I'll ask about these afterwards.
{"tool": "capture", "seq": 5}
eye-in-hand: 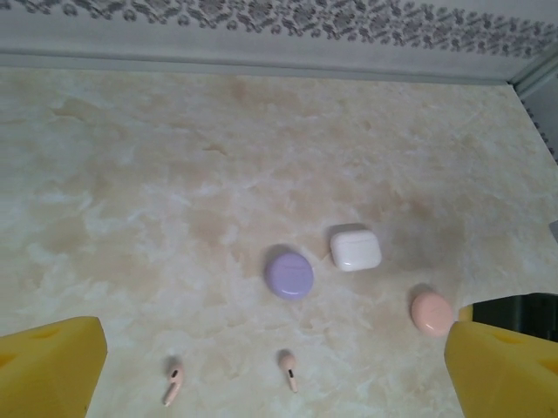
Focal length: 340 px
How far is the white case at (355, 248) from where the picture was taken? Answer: 14.9 inches
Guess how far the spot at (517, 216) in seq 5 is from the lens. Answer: 20.0 inches
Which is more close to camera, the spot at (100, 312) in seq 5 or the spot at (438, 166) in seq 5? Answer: The spot at (100, 312) in seq 5
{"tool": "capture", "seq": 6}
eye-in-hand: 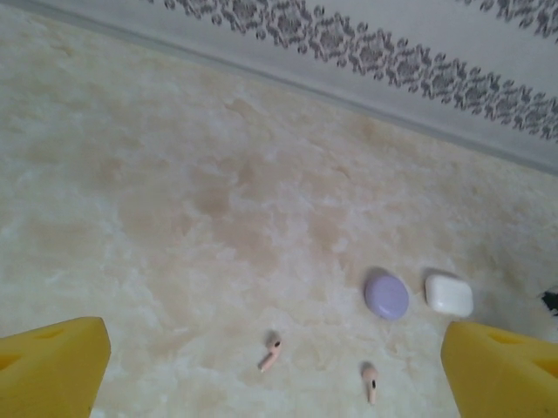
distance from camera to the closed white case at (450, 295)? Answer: 15.5 inches
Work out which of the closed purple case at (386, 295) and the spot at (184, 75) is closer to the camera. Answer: The closed purple case at (386, 295)
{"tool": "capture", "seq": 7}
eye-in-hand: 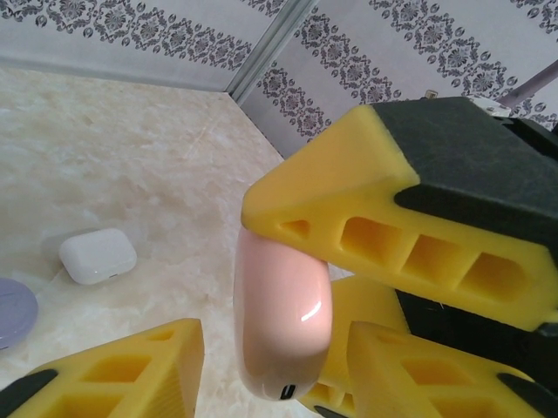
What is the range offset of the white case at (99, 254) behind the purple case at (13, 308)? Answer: 2.5 inches
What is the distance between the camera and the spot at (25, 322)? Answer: 8.9 inches
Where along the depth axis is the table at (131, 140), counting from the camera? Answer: 17.3 inches
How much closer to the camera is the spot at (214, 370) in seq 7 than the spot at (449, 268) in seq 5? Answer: 4.8 inches
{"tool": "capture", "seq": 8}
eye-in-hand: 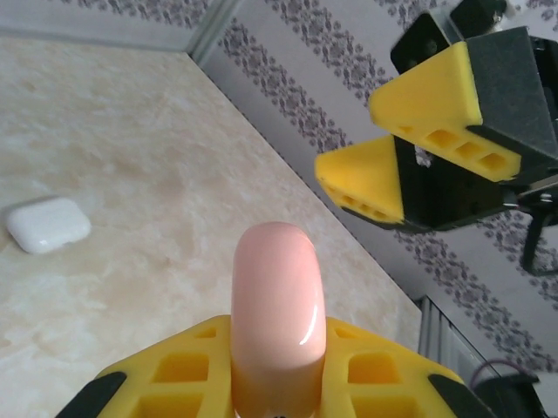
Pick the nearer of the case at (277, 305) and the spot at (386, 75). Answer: The case at (277, 305)
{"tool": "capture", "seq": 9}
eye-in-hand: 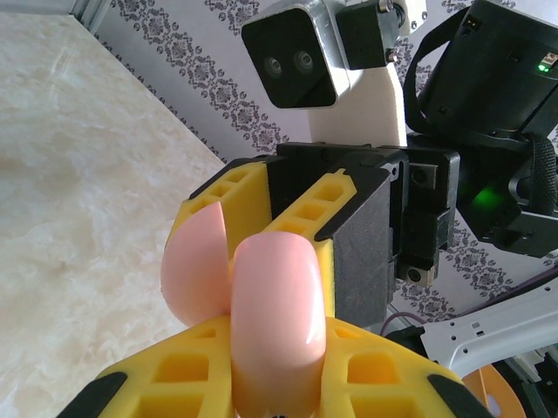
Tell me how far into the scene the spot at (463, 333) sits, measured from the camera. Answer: 16.1 inches
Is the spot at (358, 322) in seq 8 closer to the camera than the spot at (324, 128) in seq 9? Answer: No
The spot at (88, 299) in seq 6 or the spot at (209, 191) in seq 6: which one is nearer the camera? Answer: The spot at (88, 299) in seq 6
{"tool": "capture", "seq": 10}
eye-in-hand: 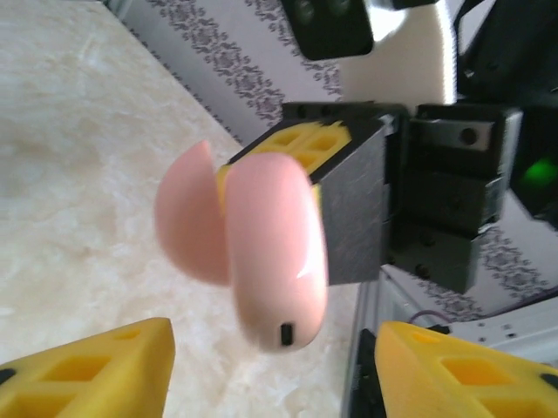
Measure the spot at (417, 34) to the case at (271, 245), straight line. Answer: 4.1 inches
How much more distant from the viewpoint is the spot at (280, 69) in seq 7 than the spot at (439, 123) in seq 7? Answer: 26.3 inches
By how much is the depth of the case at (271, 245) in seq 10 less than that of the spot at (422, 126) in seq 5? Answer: 17.7 inches
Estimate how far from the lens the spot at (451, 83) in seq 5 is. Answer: 23.7 inches
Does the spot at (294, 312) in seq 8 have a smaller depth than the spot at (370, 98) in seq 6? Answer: Yes
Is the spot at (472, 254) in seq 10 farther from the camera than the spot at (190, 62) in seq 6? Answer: No
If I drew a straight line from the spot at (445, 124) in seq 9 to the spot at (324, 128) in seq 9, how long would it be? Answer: 2.6 inches
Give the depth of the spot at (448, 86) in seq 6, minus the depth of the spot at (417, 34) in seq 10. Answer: 14.8 inches
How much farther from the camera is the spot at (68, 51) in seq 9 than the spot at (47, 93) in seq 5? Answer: 6.9 inches
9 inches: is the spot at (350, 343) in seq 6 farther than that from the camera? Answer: Yes
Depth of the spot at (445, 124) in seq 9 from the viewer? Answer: 7.3 inches
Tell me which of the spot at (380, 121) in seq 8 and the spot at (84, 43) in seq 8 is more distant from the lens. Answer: The spot at (84, 43) in seq 8
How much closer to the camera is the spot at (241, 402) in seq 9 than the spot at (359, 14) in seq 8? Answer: 21.3 inches
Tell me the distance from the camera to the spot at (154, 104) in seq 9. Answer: 24.5 inches
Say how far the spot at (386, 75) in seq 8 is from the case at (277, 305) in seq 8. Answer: 25.5 inches
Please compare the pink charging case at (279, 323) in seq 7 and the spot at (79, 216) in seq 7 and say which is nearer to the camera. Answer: The pink charging case at (279, 323) in seq 7
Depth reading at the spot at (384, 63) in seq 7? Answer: 25.1 inches
